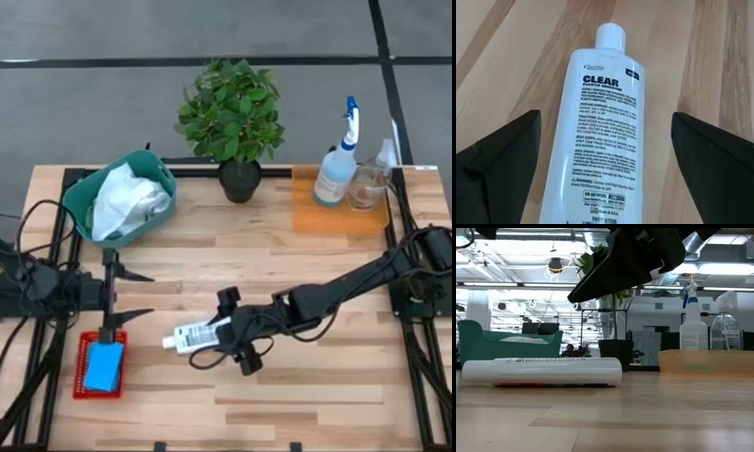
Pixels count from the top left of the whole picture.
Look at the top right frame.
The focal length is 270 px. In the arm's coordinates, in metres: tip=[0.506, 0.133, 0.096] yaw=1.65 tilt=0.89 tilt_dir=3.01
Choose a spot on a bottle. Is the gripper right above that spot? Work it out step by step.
Bottle: at (600, 121)
Where the gripper would land: (566, 162)
Offset right in the picture ≈ 0.021 m
Offset up in the picture ≈ 0.027 m
Picture right, in the arm's axes = (cos(yaw), sin(yaw)) = (cos(1.65), sin(1.65)) = (-0.079, 0.997)
Picture up, in the arm's axes = (-sin(yaw), cos(yaw)) = (-0.997, -0.079)
Move = offset right × picture right + offset up × picture up = 0.021 × (-0.079, 0.997) + 0.027 × (-0.997, -0.079) = (-0.029, 0.019) m
Goal = tip + move = (0.506, 0.133) + (-0.029, 0.019) = (0.477, 0.152) m
Distance to move = √((-0.029)² + 0.019²) = 0.035 m
Lined up (within 0.02 m)? 0.035 ≥ 0.02, so no
